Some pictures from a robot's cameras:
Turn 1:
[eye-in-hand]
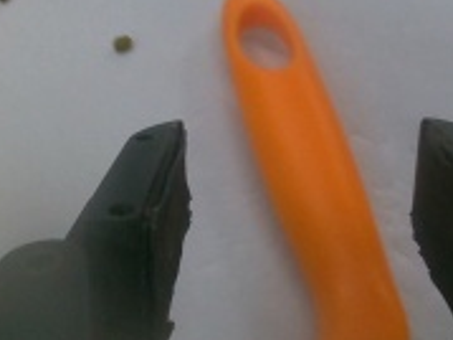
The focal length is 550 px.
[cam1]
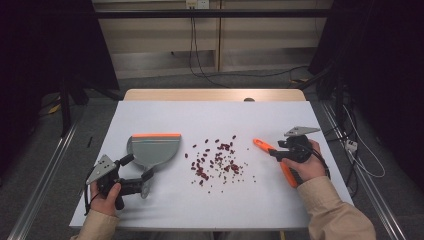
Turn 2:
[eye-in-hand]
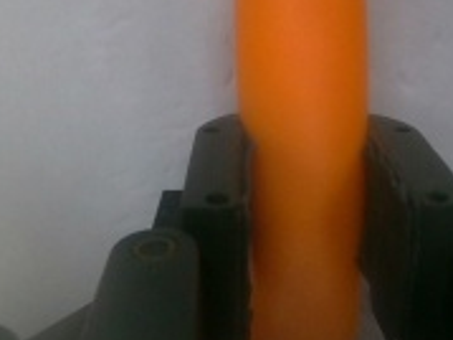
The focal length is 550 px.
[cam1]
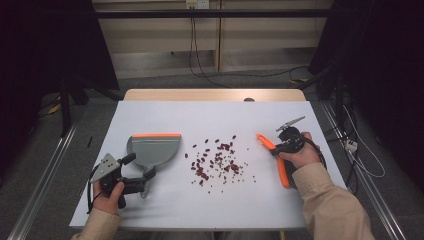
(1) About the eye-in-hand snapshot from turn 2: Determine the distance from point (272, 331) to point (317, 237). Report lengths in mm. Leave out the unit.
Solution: 16
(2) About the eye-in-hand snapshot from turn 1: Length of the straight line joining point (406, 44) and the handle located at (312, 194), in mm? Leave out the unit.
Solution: 65
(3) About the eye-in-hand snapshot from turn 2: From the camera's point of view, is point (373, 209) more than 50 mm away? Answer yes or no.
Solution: Yes
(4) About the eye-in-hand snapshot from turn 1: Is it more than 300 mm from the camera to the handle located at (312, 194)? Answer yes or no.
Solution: No
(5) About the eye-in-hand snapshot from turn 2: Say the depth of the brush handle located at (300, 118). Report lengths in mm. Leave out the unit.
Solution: 85
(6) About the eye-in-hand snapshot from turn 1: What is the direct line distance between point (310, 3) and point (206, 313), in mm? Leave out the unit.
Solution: 104
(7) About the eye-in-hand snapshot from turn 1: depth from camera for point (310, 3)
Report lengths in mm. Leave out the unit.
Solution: 179
